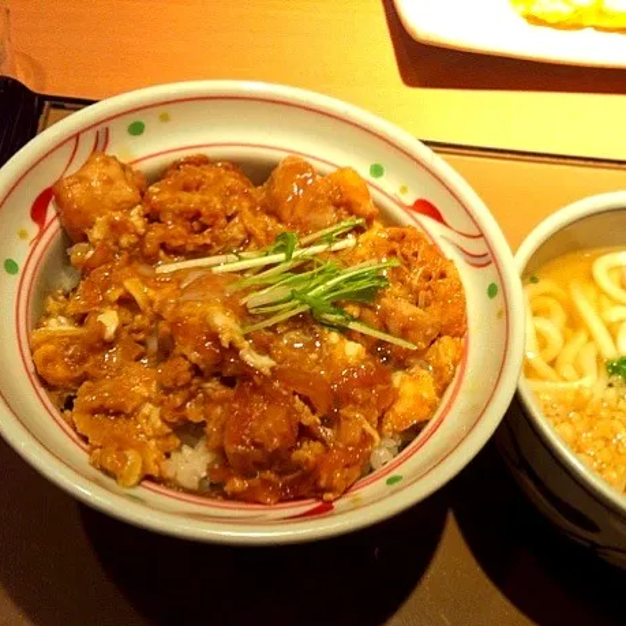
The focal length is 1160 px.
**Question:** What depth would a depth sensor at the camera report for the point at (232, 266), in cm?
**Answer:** 39 cm.

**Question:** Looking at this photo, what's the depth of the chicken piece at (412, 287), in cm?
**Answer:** 41 cm.

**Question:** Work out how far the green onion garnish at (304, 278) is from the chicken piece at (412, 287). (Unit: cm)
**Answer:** 4 cm.

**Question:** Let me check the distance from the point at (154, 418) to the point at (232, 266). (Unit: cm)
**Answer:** 6 cm.

